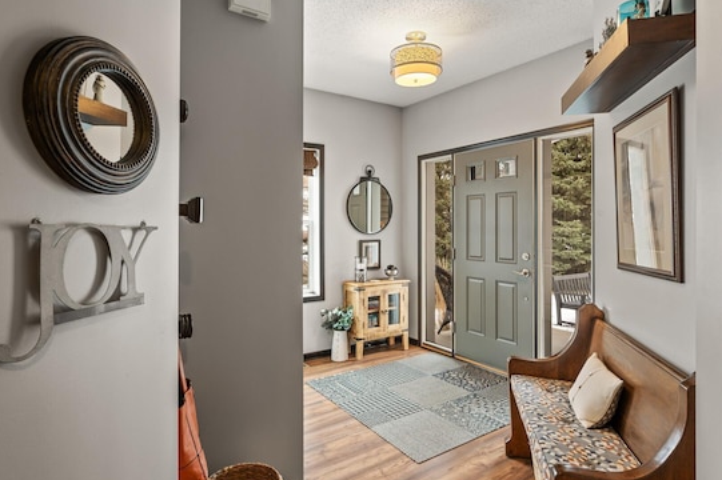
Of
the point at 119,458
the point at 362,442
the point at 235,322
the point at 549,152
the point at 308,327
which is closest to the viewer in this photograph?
the point at 119,458

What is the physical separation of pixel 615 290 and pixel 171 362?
223 cm

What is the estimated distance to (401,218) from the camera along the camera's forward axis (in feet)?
16.4

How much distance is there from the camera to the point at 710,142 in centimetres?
81

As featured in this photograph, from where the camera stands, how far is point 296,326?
2.13 meters

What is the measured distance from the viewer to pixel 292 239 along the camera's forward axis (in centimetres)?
210

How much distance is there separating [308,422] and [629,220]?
238cm

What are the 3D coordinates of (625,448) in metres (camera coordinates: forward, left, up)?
(1.75, -1.11, -0.88)

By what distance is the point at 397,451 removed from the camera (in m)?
2.55

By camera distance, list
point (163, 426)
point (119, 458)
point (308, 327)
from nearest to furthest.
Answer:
point (119, 458) < point (163, 426) < point (308, 327)

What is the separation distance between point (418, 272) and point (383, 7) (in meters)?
2.90

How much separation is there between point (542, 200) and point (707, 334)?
2967mm

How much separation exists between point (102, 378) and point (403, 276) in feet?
13.8

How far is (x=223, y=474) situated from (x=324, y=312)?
2.61 m

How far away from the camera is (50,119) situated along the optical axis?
79 cm

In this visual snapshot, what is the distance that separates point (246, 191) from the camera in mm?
1983

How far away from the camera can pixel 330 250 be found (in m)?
4.52

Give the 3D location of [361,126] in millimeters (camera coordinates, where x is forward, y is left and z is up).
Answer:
(4702, -5, 1292)

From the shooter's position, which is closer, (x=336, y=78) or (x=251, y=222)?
(x=251, y=222)

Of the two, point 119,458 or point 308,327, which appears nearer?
point 119,458

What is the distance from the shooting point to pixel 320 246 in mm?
4458

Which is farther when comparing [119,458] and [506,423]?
[506,423]

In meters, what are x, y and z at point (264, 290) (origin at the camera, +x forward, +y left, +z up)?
(2.04, 0.46, -0.24)
